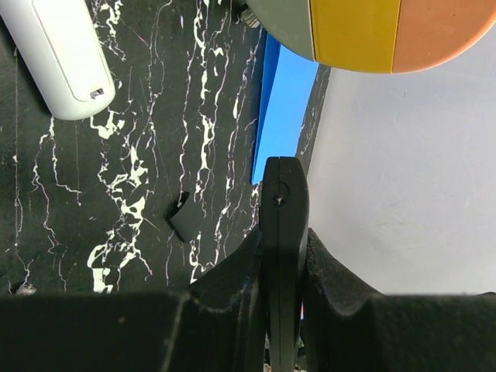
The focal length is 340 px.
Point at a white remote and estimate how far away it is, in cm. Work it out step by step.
Location: (50, 27)
Edge pixels: (27, 66), (95, 31)
Apparent size = √((95 - 27)² + (66 - 31)²) = 76 px
Actual size ≈ 4.4 cm
Distance from the camera = focal length × actual size / apparent size = 340 × 4.4 / 76 = 19.7 cm
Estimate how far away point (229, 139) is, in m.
0.42
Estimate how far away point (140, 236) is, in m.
0.33
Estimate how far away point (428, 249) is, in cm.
74.9
